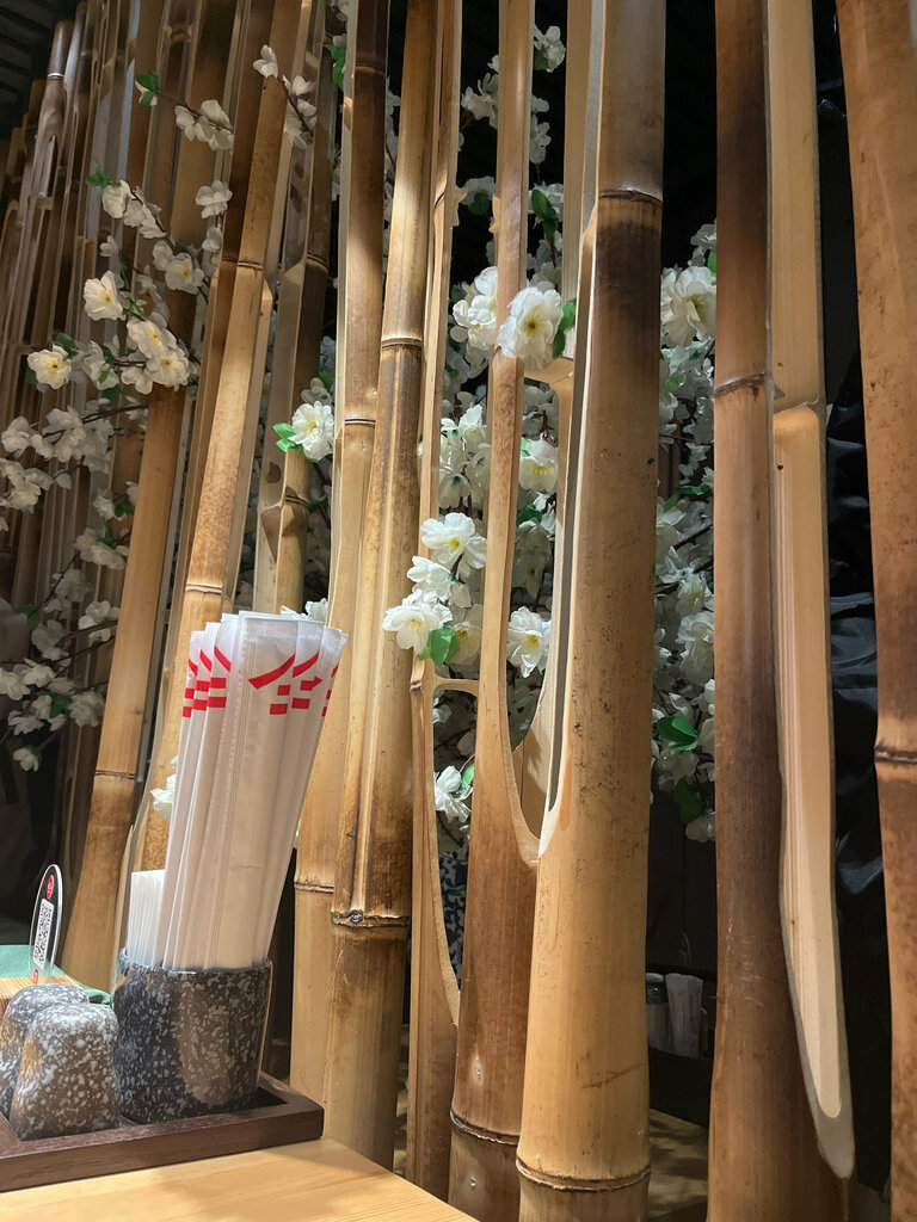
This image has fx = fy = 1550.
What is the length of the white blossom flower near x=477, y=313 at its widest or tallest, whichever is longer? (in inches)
2.5 inches
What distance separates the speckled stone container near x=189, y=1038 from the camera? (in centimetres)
95.0 centimetres
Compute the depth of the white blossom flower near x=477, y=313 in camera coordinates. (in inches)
47.2 inches
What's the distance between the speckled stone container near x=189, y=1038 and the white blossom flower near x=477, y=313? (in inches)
22.9 inches
